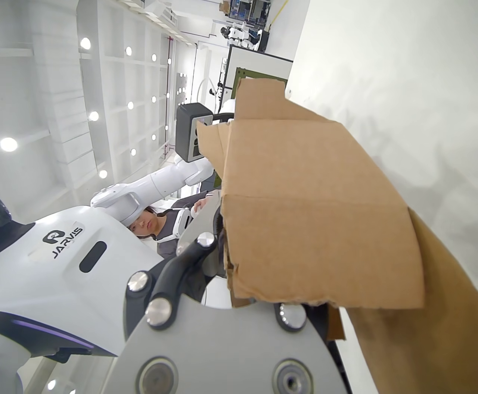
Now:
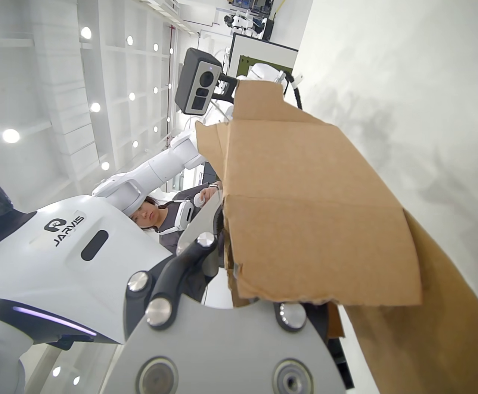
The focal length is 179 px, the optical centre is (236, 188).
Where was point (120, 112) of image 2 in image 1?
[118, 121]
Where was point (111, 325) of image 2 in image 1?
[109, 337]
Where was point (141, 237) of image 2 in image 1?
[139, 247]
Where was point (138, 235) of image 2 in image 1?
[136, 245]
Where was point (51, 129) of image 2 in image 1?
[49, 138]
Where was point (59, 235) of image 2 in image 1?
[57, 247]
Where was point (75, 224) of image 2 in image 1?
[74, 236]
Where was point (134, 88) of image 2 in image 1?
[133, 97]
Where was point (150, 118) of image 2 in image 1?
[148, 126]
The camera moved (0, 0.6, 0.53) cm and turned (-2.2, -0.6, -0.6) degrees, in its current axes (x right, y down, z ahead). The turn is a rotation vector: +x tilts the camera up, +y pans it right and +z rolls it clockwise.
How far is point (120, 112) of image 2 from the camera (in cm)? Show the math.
Same point in image 1: (118, 121)
Lens distortion: small
Without the rotation = (118, 121) rotated by (2.2, 0.6, 0.6) degrees = (120, 112)
Disparity in x = 120 - 120 = 0 px, too small to triangulate
Estimated depth ≈ 478.0 cm
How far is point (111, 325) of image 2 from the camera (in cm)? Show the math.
Same point in image 1: (109, 337)
Lens distortion: too large to triangulate
Estimated depth ≈ 31.2 cm
